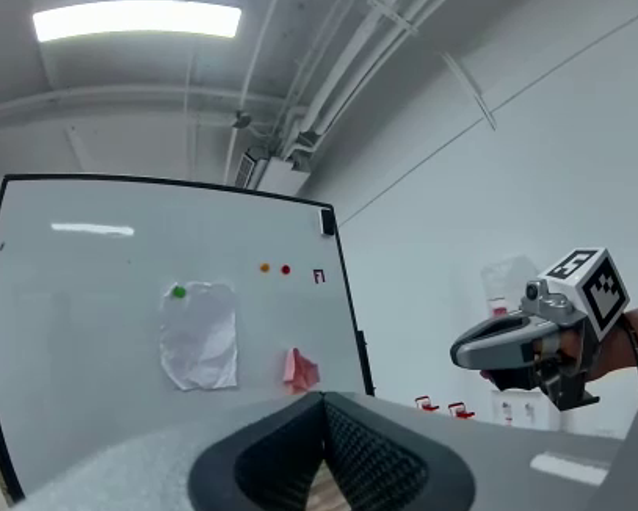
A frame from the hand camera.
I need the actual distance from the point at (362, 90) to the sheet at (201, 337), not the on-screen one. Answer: about 279.3 cm
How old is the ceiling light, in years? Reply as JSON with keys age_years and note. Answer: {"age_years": null, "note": "can't tell the light's age from a photo"}
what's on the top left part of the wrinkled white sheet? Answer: A round green magnet is on the sheet near its top left corner.
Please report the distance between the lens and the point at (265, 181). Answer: about 281.8 cm
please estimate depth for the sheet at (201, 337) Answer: about 60.1 cm
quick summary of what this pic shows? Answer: A gripper's view of a whiteboard with a wrinkled white sheet and a small pink piece on it, while a hand on the right holds another gripper with a black-and-white marker cube.
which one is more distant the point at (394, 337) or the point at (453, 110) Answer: the point at (394, 337)
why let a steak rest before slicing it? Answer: Resting helps the meat hold on to its juices, so less runs out when you cut it.
